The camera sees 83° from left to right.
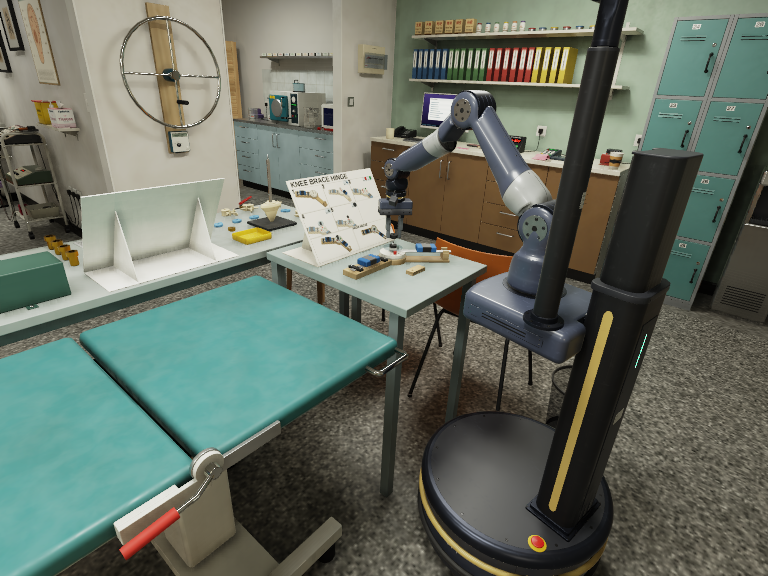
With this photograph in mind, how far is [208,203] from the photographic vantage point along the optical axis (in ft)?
4.85

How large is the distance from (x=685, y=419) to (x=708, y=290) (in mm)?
1794

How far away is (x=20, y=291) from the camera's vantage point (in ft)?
3.66

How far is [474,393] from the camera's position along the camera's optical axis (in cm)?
212.8

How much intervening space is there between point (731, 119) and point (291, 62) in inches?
183.66

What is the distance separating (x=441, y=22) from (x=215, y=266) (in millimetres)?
3451

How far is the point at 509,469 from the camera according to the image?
4.540ft

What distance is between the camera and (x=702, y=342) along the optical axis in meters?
2.67

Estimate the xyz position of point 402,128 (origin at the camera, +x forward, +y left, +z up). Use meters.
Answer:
(4.474, -0.190, 1.641)

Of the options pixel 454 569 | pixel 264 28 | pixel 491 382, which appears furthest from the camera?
pixel 264 28

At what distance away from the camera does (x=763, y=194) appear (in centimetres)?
278.8

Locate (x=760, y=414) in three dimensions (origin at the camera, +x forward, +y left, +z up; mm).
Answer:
(2077, -1798, -604)

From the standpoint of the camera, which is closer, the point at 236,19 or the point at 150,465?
the point at 150,465

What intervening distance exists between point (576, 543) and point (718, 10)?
3.44m

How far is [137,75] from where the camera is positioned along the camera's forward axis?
2.77 m

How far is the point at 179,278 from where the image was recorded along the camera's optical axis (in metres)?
1.37

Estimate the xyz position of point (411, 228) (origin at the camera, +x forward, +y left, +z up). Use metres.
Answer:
(4.397, -0.278, 0.602)

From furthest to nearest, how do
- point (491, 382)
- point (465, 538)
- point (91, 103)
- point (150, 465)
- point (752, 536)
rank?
point (91, 103) > point (491, 382) > point (752, 536) > point (465, 538) > point (150, 465)

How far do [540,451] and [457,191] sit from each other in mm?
2791

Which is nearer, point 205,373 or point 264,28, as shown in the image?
point 205,373

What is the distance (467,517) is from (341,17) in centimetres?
405.2

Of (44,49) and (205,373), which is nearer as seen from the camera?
(205,373)

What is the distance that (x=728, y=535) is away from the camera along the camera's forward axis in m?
1.49
